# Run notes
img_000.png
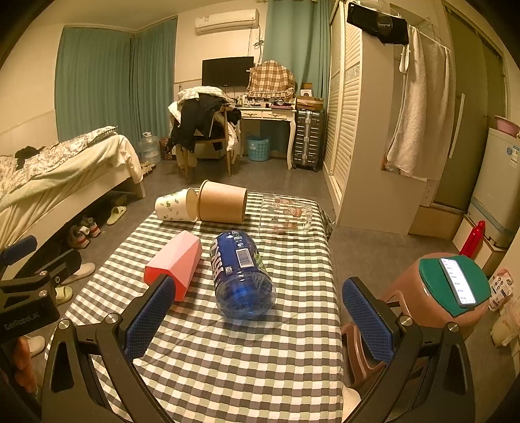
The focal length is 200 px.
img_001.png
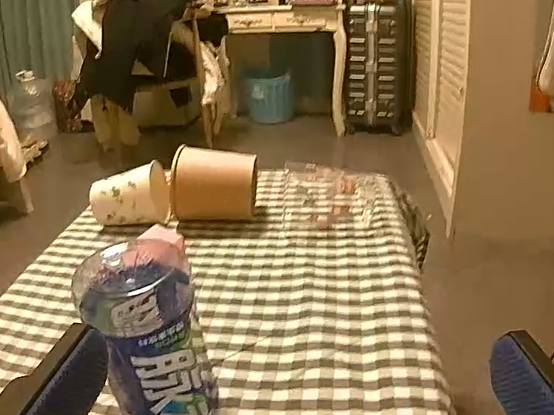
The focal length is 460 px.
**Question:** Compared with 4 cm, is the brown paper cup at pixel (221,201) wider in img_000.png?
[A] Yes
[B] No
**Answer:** [A] Yes

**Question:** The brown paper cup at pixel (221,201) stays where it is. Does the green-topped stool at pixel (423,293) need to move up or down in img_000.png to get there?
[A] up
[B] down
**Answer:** [A] up

